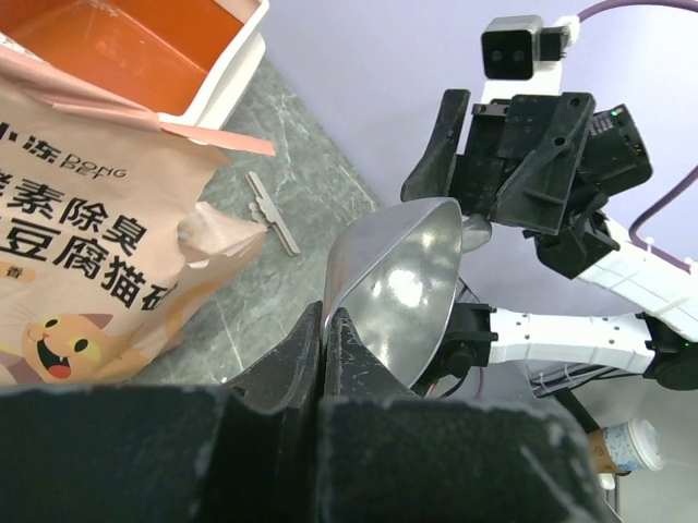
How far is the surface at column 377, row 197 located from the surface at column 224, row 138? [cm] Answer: 65.0 centimetres
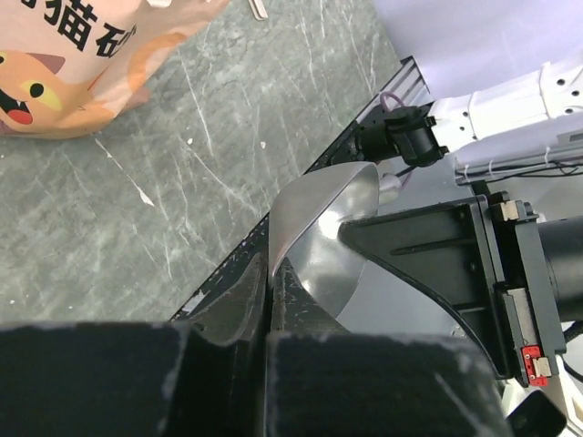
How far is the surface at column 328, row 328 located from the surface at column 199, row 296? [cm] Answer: 35.6 centimetres
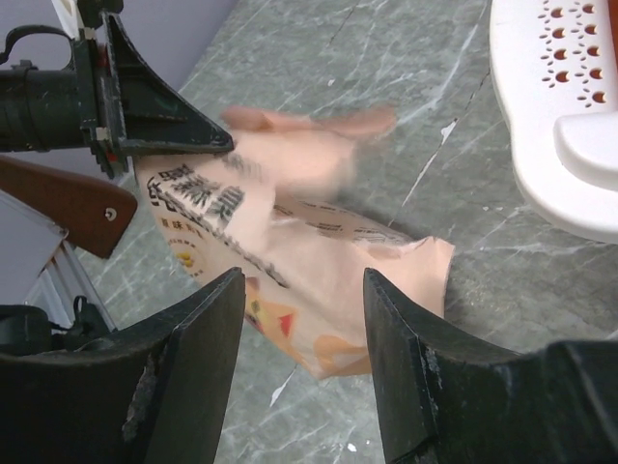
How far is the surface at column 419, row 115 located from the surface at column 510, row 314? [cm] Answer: 21.2 centimetres
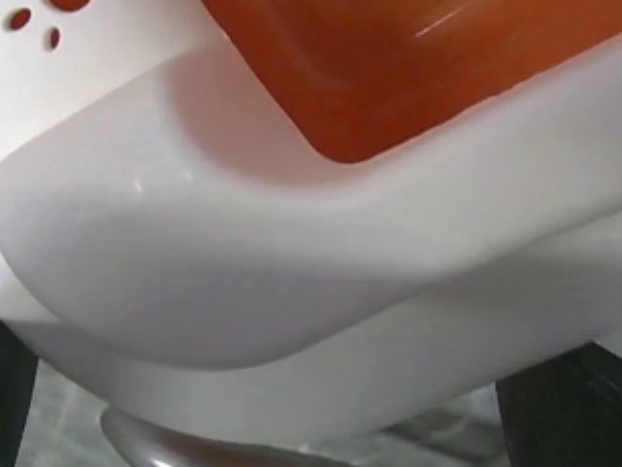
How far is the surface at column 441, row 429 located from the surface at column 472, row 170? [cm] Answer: 16.8 centimetres
